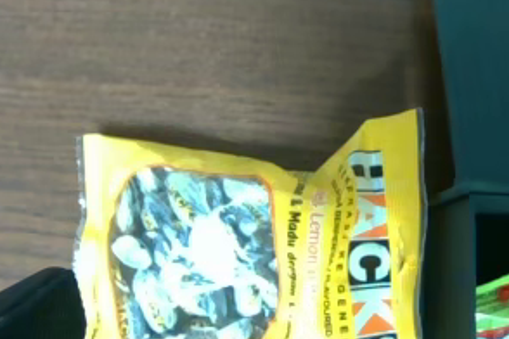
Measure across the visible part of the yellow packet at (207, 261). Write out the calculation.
Real size ≈ 14.7 cm
Endpoints: (75, 261), (419, 261)
Apparent size = 419 − 75 = 344 px
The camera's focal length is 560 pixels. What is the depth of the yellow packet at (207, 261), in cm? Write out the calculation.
Distance = focal length × real size / apparent size = 560 × 14.7 / 344 = 23.9 cm
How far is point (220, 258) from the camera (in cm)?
22.9
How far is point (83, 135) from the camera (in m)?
0.260
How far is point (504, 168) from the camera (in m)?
0.191
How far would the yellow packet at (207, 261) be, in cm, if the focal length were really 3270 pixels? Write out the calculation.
Distance = focal length × real size / apparent size = 3270 × 14.7 / 344 = 139.7 cm
